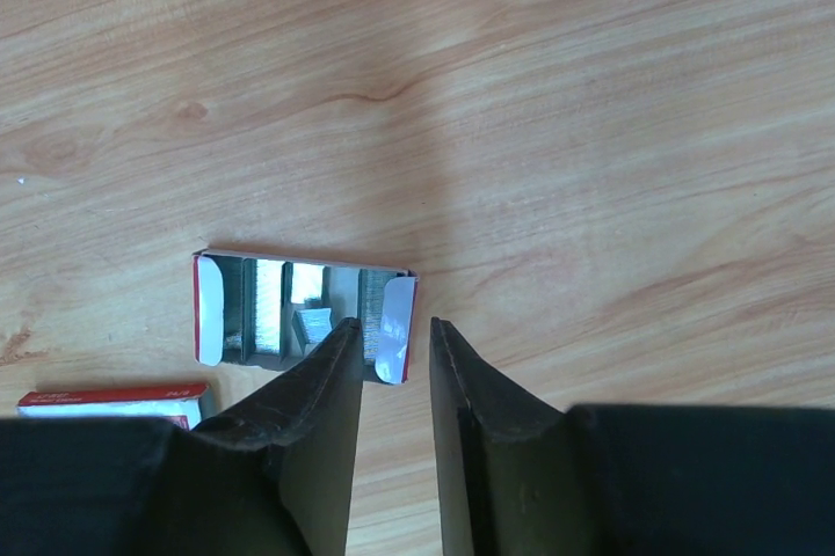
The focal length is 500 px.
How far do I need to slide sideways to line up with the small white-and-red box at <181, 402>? Left: 2.9 in.
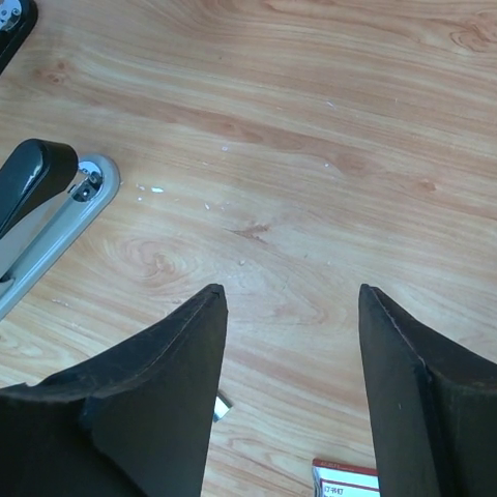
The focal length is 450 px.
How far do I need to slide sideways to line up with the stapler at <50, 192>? Left: 5.7 in.
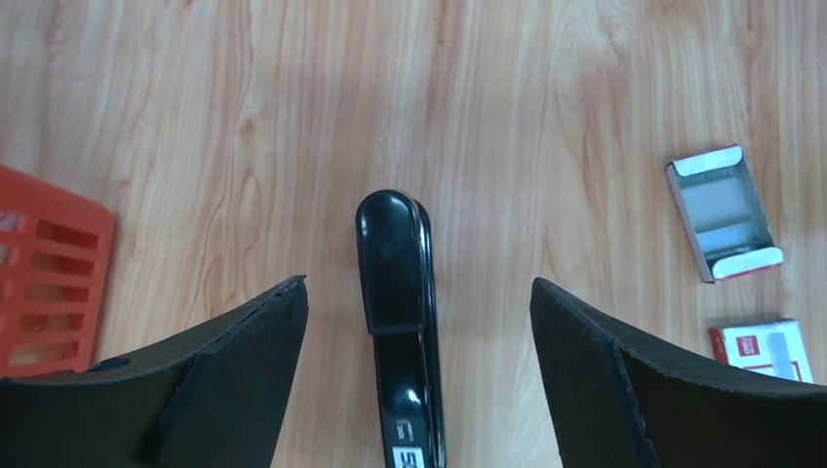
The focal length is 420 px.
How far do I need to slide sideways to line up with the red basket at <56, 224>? Left: 6.9 in.
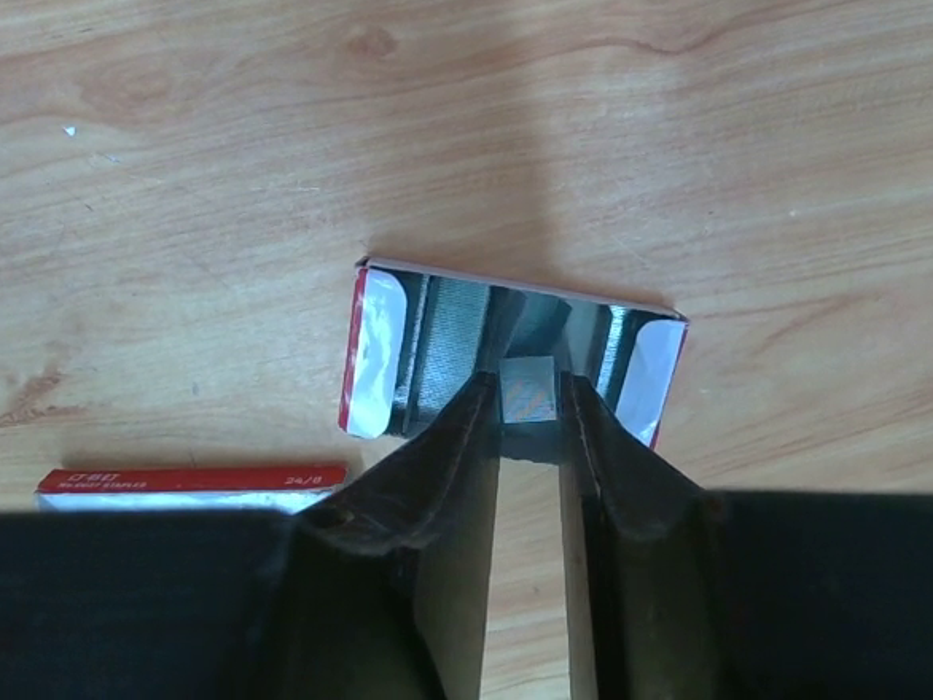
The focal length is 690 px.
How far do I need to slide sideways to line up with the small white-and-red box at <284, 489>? Left: 2.1 in.
